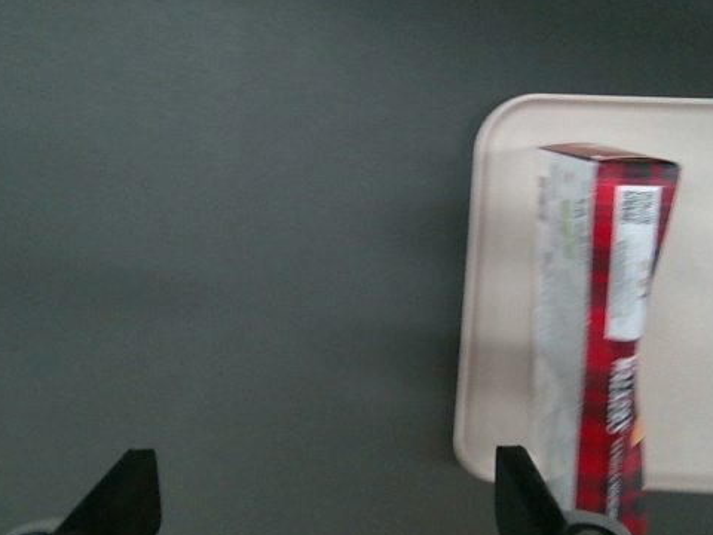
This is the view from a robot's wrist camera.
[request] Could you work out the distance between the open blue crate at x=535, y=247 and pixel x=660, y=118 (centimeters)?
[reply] not in the image
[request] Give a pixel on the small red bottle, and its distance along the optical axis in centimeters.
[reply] small red bottle not visible
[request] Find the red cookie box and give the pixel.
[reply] x=599, y=349
